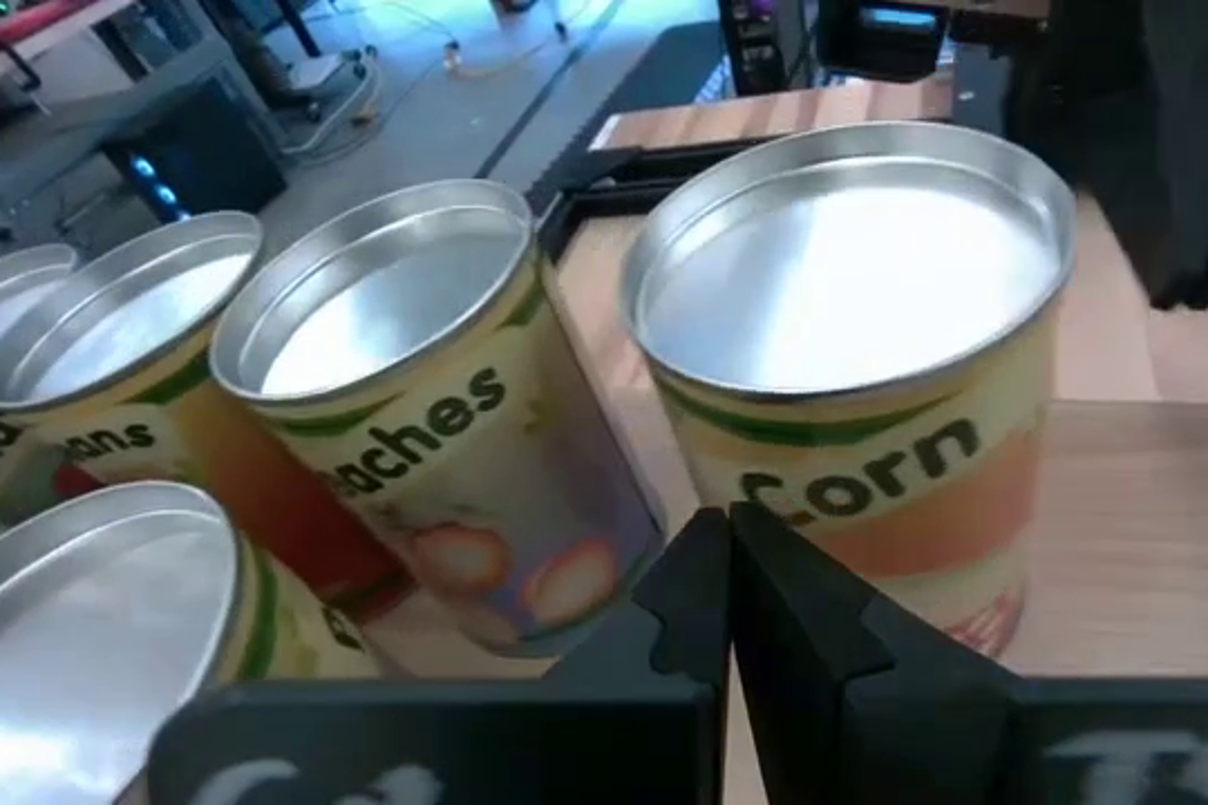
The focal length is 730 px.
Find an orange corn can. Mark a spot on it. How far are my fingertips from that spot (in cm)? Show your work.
Where the fingertips would meet: at (722, 536), depth ~ 11.0 cm
Orange corn can: at (860, 336), depth ~ 10.1 cm
Ahead = object depth - fingertip depth = 10.1 - 11.0 = -0.9 cm
Right of the fingertips ~ 1.8 cm
Down from the fingertips ~ -2.9 cm
Distance = sqrt(ahead**2 + right**2 + down**2) = sqrt((-0.9)**2 + 1.8**2 + (-2.9)**2) = 3.5 cm
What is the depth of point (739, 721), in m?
0.163
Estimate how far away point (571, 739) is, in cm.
3.6
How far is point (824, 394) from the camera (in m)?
0.096
